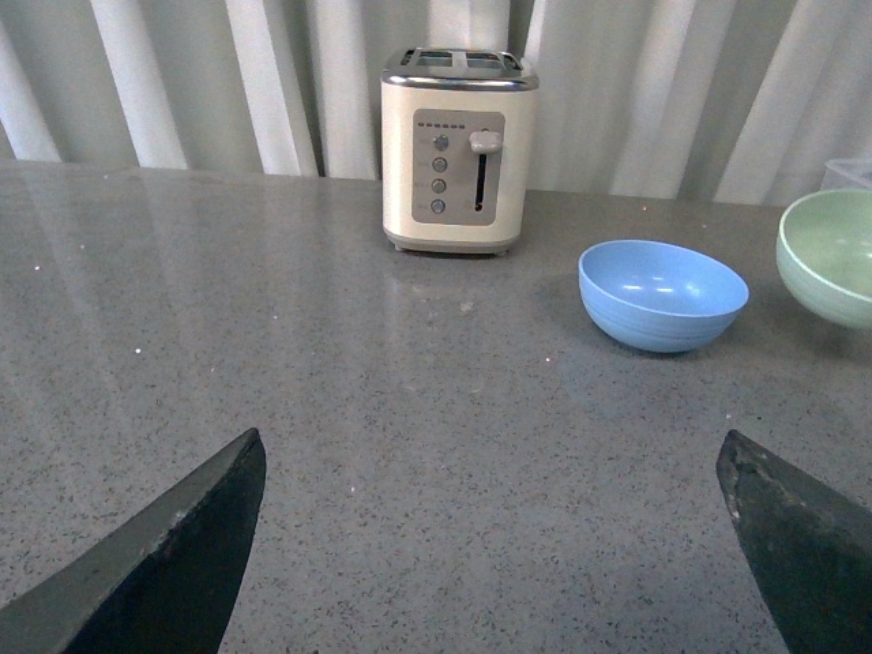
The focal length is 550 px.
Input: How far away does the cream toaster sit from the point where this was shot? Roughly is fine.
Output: Roughly 20 inches.
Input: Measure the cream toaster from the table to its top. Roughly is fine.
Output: It stands 7 inches high.
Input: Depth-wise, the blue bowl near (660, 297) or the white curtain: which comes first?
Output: I'd say the blue bowl.
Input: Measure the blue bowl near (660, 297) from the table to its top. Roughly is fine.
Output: I'd say 2 inches.
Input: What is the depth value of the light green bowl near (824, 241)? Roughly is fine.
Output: It's about 19 inches away.
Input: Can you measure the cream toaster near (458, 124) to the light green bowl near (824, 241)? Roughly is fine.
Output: Somewhere around 14 inches.
